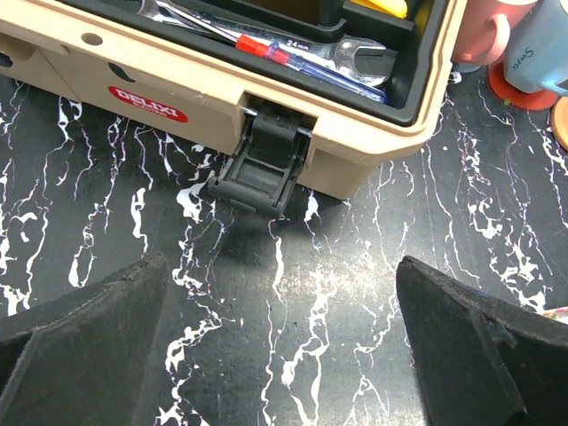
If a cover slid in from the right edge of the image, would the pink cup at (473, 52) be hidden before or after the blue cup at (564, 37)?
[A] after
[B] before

[A] after

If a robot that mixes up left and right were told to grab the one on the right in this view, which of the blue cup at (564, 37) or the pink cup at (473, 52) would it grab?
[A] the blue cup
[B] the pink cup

[B] the pink cup

